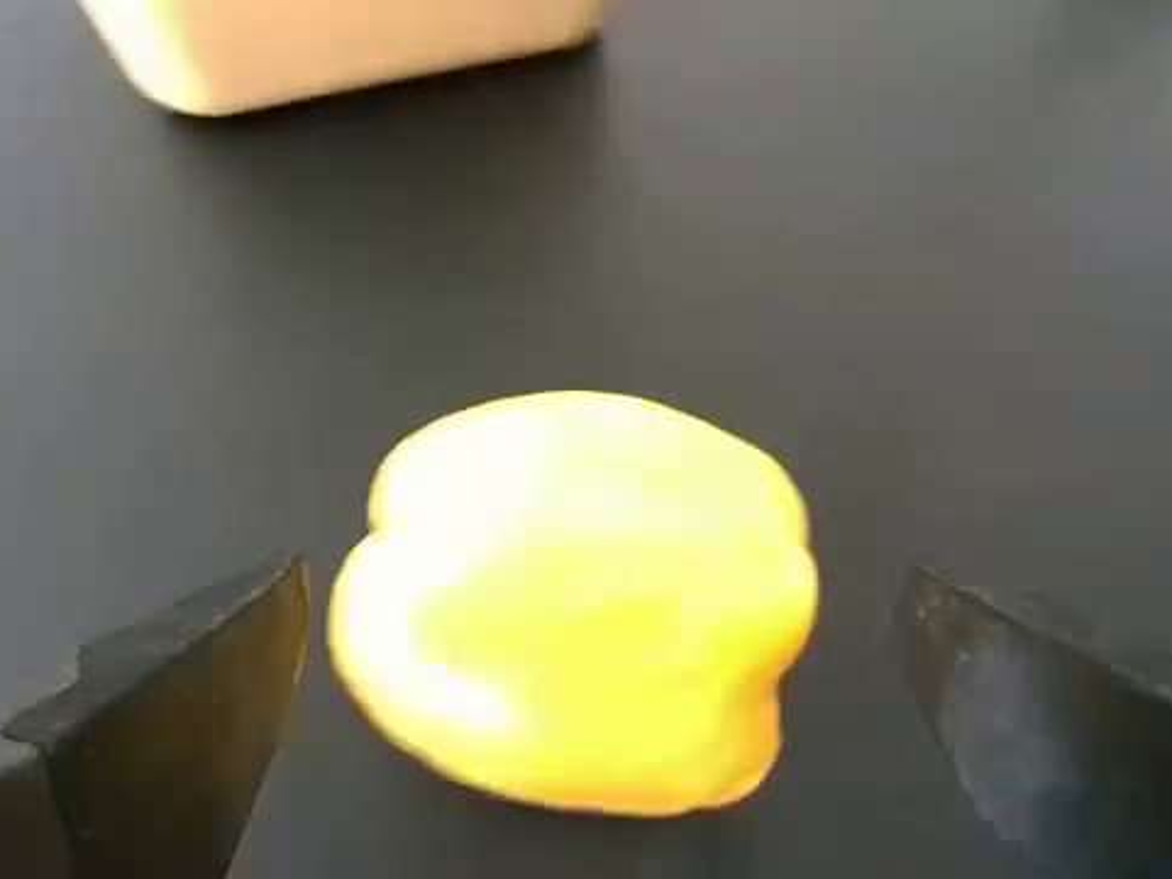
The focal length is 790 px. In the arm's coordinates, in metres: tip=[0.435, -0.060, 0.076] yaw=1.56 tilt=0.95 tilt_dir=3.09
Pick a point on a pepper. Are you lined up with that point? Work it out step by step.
Pepper: at (575, 599)
Going straight down, the gripper lands at: (603, 589)
Offset right in the image ~ -0.004 m
Offset up in the image ~ -0.001 m
Image right, in the arm's axes = (cos(yaw), sin(yaw)) = (cos(1.56), sin(1.56)) = (0.011, 1.000)
Image up, in the arm's axes = (-sin(yaw), cos(yaw)) = (-1.000, 0.011)
Move = offset right * image right + offset up * image up = -0.004 * (0.011, 1.000) + (-0.001) * (-1.000, 0.011) = (0.001, -0.004) m
Goal = tip + move = (0.435, -0.060) + (0.001, -0.004) = (0.436, -0.064) m
Length of the move = sqrt(0.001**2 + (-0.004)**2) = 0.004 m
Lined up (within 0.02 m)? 0.004 < 0.02, so yes
